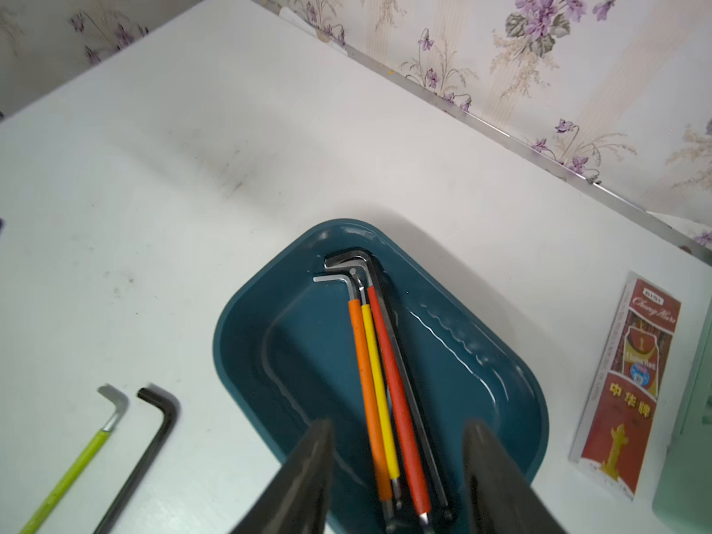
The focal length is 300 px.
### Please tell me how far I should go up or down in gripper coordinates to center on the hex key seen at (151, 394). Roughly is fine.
It's 5 inches down in the gripper's frame.

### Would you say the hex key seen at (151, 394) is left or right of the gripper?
Should be left.

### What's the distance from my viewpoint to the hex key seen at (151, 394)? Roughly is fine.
Close to 10 inches.

